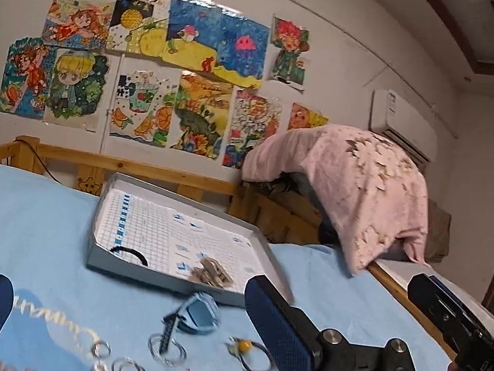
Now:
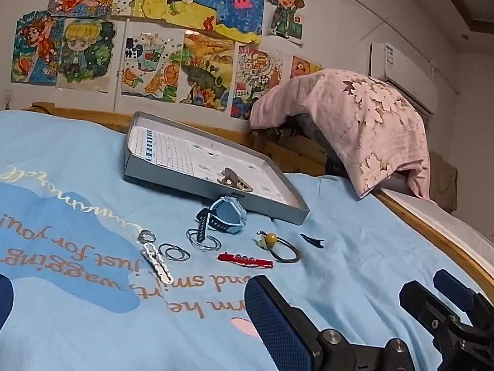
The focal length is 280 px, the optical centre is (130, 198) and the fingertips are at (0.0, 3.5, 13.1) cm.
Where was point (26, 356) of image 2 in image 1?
out of view
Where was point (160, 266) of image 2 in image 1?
out of view
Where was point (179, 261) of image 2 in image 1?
out of view
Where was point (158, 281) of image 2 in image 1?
out of view
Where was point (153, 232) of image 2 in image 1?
[109, 344]
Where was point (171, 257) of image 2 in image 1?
out of view
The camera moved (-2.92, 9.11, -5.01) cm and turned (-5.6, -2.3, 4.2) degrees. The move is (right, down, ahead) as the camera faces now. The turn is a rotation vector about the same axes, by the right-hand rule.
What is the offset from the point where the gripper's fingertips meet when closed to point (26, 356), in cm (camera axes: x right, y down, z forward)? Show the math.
Same point in image 1: out of view, so can't triangulate
Estimated depth ~ 13.6 cm
Right of the camera ~ -6.1 cm
Down from the camera ~ 9.2 cm
Offset = (right, down, depth) - fingertips = (-6.1, 9.2, 13.6) - (0.0, 3.5, 13.1) = (-6.1, 5.7, 0.5) cm
If I closed now, would that point be between the fingertips? no
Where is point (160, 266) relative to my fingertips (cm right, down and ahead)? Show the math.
Same point in image 1: out of view, so can't triangulate
Estimated depth ~ 28.8 cm
Right of the camera ~ 3.2 cm
Down from the camera ~ 7.2 cm
Offset = (right, down, depth) - fingertips = (3.2, 7.2, 28.8) - (0.0, 3.5, 13.1) = (3.2, 3.7, 15.7) cm
If I closed now, would that point be between the fingertips? no
